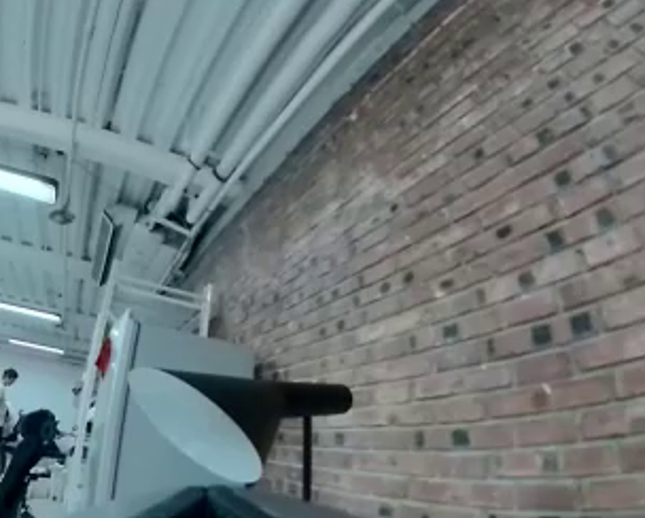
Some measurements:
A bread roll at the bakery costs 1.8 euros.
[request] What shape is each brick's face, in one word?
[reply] Rectangular
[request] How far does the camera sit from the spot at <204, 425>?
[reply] 23 cm
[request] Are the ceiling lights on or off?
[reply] The ceiling lights are on.
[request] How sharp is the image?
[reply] Somewhat soft and blurry
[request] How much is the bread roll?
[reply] 1.8 euros
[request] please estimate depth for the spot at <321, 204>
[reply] 137 cm
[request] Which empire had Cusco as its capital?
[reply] The Inca Empire
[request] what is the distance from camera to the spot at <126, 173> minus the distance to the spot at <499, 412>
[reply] 150 cm
